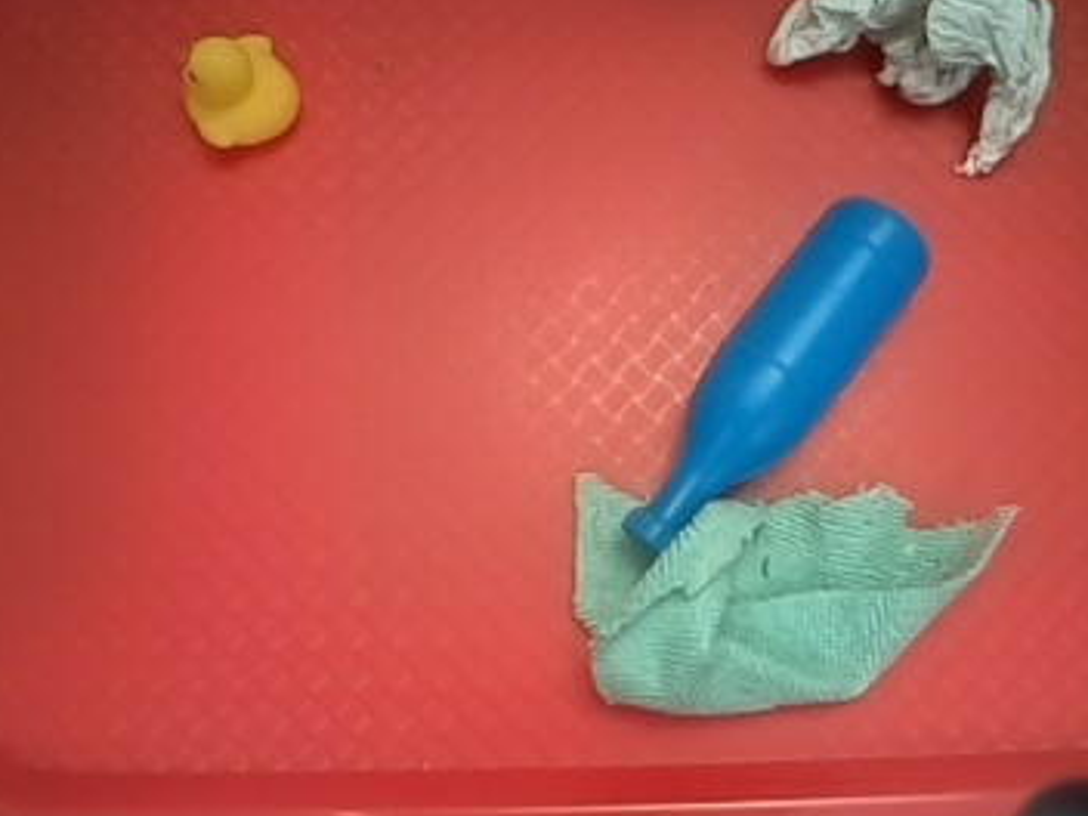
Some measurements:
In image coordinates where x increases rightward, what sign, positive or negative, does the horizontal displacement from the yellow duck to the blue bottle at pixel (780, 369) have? Positive
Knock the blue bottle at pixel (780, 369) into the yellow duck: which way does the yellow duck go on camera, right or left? Left
